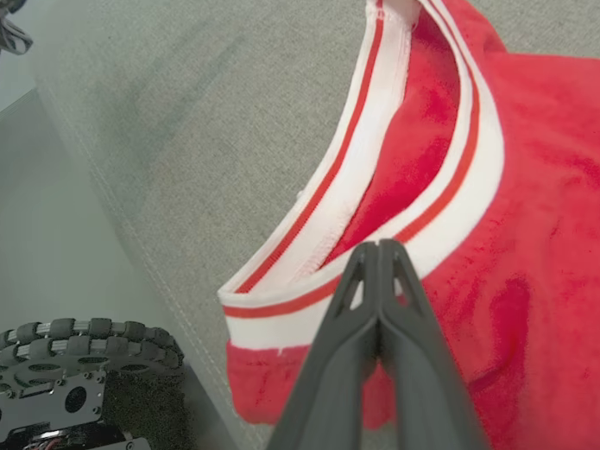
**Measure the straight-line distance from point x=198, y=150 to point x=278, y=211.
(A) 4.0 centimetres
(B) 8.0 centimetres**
(B) 8.0 centimetres

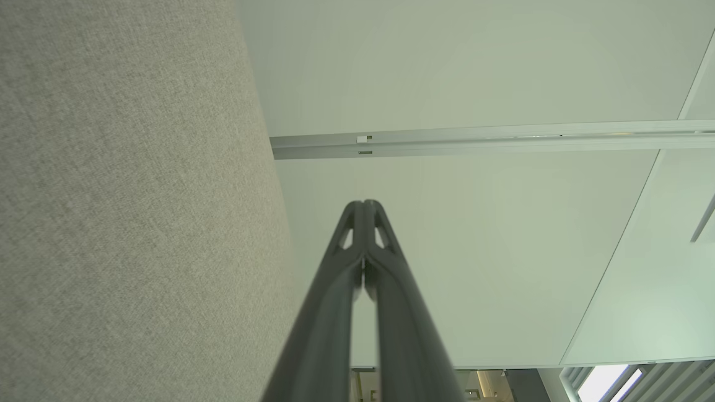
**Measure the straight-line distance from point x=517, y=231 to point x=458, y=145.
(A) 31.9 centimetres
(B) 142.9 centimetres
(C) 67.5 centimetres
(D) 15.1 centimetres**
(A) 31.9 centimetres

